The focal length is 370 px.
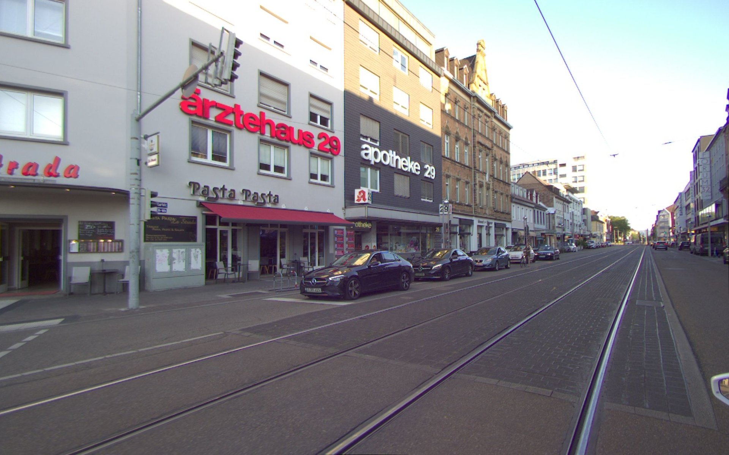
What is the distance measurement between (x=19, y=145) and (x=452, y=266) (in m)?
16.2

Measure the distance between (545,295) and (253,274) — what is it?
40.1 feet

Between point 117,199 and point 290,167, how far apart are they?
8.13 metres

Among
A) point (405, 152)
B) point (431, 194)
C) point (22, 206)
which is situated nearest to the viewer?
point (22, 206)

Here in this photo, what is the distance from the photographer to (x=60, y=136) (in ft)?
39.7

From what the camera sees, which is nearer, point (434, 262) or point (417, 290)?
point (417, 290)

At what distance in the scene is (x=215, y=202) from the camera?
15.3 m

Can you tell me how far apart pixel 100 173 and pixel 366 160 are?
14.8 meters

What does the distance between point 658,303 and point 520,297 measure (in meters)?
2.87

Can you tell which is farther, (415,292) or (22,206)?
(22,206)

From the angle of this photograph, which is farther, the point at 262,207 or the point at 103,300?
the point at 262,207

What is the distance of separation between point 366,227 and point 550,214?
61837 mm

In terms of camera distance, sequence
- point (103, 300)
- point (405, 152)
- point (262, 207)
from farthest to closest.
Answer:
point (405, 152)
point (262, 207)
point (103, 300)

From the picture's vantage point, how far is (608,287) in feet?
37.0

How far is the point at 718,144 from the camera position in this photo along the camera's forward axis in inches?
2015

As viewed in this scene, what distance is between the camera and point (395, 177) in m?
27.2

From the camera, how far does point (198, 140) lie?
1542 centimetres

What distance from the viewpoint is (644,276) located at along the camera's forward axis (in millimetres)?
14464

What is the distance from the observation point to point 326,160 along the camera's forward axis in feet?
70.9

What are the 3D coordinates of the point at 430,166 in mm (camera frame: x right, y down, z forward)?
(5329, -5131, 31400)

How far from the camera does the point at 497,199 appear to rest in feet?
152

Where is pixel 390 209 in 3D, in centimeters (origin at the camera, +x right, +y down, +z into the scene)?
(145, -128, 2360)

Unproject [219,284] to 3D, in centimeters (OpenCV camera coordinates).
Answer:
(-562, 197, 1418)
